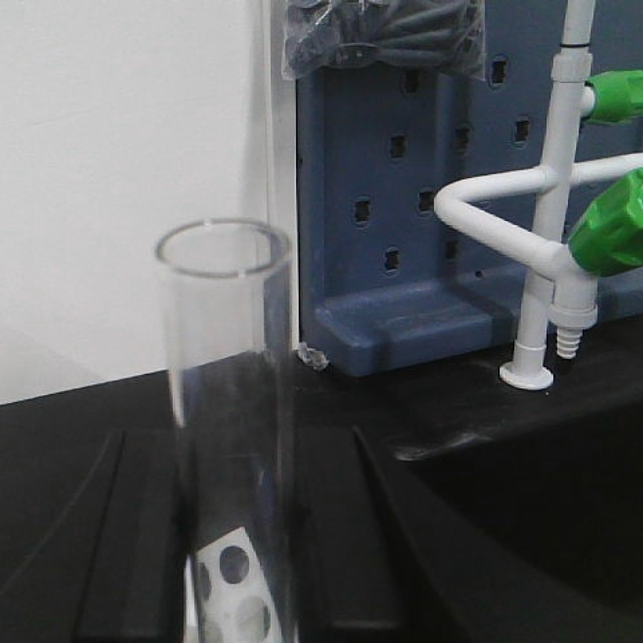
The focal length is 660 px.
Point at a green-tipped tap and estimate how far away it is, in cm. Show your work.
Pixel: (618, 237)
Endpoints: (617, 182), (617, 272)
Size in the image = 272 - 182 = 90 px
Physical size: about 4.5 cm
Distance from the camera = focal length * physical size / size in the image = 660 * 4.5 / 90 = 33.0 cm
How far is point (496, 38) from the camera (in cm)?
61.6
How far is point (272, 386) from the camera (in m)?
0.093
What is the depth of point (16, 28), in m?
0.517
